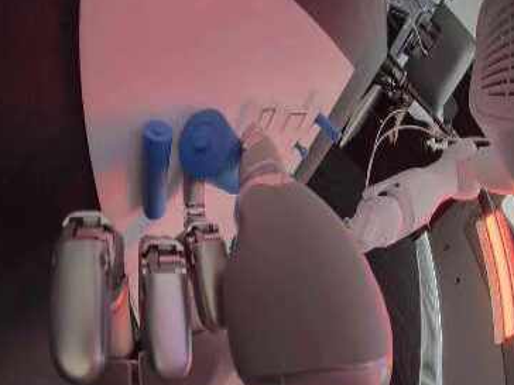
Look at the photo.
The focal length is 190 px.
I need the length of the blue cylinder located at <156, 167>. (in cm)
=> 4.7 centimetres.
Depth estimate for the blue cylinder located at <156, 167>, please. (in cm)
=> 8.7 centimetres.
